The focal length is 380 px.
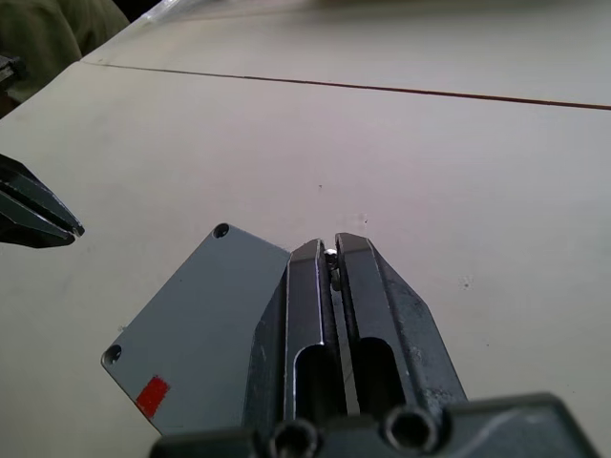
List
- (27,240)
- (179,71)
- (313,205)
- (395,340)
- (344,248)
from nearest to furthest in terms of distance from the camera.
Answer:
(395,340) < (344,248) < (27,240) < (313,205) < (179,71)

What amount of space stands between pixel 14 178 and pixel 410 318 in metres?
0.18

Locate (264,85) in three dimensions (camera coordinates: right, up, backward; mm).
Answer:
(-36, 126, -335)

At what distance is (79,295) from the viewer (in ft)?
0.77

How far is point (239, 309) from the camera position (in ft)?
0.38

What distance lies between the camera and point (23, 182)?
0.16 meters

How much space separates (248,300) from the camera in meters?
0.12

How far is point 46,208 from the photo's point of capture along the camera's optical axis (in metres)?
0.16

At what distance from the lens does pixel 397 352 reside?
6.0 cm

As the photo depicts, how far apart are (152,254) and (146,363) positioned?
5.27 inches

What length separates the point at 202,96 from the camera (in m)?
0.36

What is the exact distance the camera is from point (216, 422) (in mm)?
99

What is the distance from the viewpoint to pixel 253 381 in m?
0.06

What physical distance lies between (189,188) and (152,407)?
183 mm

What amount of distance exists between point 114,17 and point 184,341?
36.80 inches

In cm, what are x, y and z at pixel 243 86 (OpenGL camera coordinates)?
(-5.7, 13.0, -34.7)

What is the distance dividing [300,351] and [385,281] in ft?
0.07

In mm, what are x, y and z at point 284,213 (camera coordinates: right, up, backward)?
(-13, 7, -220)

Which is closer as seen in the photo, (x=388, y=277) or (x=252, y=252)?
(x=388, y=277)

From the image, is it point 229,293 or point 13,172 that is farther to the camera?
point 13,172

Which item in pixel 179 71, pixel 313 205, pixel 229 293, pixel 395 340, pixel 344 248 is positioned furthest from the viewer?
pixel 179 71

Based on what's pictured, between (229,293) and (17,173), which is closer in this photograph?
(229,293)

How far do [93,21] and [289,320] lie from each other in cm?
96.2
